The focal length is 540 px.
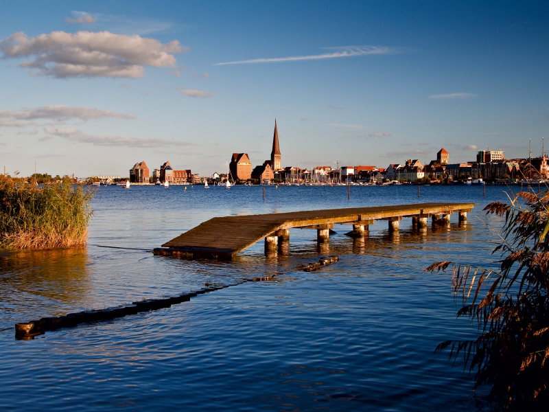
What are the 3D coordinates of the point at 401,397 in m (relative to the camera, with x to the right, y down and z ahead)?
(1.67, 2.52, 7.17)

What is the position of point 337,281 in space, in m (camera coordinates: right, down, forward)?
(1.78, 2.13, 15.48)

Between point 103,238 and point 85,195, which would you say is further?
point 103,238

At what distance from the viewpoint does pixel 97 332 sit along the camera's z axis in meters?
9.99

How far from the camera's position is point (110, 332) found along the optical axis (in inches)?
395

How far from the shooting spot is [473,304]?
693cm

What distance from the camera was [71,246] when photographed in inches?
886

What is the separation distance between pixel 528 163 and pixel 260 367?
4853 mm

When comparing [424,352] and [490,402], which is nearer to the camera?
[490,402]

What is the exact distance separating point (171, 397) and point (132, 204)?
2754 inches

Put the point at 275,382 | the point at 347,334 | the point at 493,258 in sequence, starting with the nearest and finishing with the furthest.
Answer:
the point at 275,382
the point at 347,334
the point at 493,258

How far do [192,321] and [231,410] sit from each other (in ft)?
14.0

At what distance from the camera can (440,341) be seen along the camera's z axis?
9.57 metres

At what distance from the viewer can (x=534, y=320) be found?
623cm

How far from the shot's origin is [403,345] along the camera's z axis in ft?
30.7

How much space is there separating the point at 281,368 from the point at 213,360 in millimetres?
1121

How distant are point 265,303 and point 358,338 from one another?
3294mm

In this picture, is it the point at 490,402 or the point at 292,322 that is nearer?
the point at 490,402

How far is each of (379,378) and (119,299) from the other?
23.7 ft

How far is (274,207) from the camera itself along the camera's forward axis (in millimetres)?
65750

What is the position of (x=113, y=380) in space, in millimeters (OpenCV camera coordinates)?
(-2260, 2453, 7652)

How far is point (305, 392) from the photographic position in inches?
288

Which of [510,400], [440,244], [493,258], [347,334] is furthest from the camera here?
[440,244]
